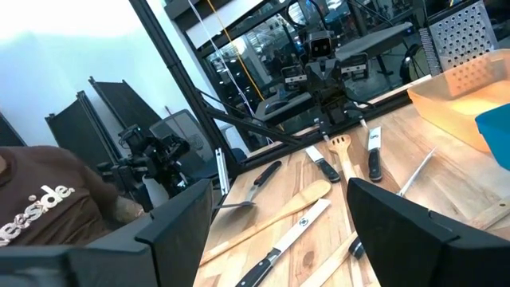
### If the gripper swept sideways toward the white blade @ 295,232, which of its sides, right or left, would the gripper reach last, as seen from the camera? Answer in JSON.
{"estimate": "right"}

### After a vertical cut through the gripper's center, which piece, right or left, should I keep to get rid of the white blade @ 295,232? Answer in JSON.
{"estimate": "left"}

